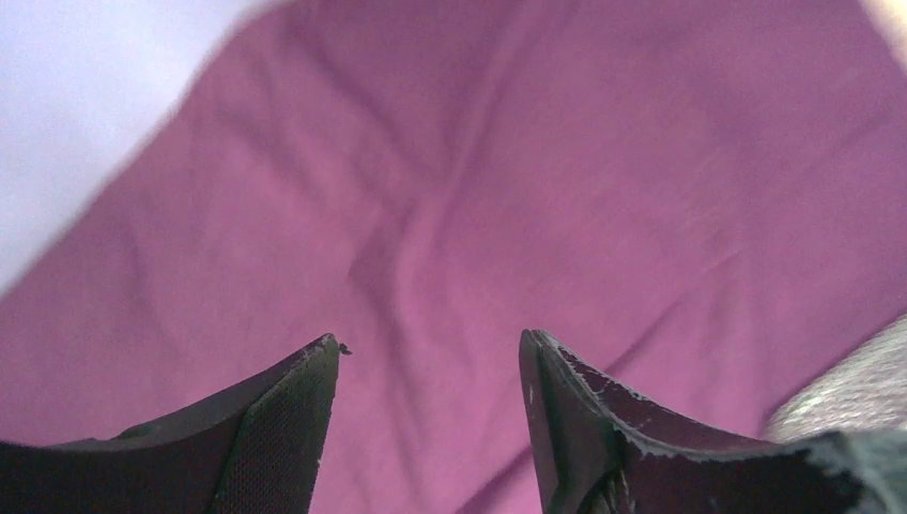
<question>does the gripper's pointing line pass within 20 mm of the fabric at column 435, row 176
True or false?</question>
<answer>false</answer>
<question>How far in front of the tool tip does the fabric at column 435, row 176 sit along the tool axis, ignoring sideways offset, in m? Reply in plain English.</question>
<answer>Projected onto the approach axis, the distance from the fingertips to the fabric at column 435, row 176 comes to 0.137 m.</answer>
